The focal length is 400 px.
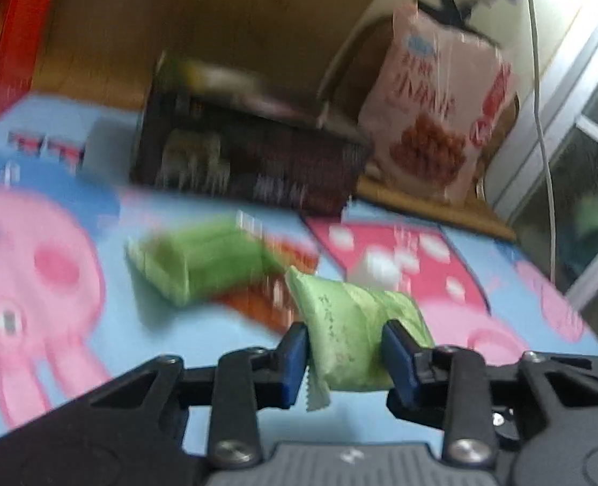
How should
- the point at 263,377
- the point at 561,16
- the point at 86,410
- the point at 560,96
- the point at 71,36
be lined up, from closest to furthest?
the point at 86,410 < the point at 263,377 < the point at 71,36 < the point at 561,16 < the point at 560,96

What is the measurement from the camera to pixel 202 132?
0.946 ft

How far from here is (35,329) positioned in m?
0.17

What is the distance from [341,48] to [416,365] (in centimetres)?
46.8

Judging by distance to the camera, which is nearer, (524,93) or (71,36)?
(71,36)

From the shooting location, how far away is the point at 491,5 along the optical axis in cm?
45.6

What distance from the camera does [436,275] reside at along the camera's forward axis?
0.37 metres

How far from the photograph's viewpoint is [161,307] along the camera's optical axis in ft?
0.71

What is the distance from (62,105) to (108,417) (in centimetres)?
39.5

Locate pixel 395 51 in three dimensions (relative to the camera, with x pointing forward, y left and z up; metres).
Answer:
(0.447, -0.115, 0.240)

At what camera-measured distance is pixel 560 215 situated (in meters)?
0.63

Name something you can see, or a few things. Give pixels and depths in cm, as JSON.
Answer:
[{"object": "orange-red packet", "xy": [261, 305], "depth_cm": 24.2}, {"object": "cartoon tablecloth", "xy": [73, 299], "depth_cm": 19.1}, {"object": "pale green snack packet", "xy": [360, 331], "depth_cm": 14.6}]

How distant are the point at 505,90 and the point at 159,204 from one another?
0.48m

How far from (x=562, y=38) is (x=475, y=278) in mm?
539

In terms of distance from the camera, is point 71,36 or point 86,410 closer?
point 86,410

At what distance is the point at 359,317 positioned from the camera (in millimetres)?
148

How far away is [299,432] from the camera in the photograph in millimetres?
187

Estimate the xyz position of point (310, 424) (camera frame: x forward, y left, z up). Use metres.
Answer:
(0.194, -0.004, -0.094)
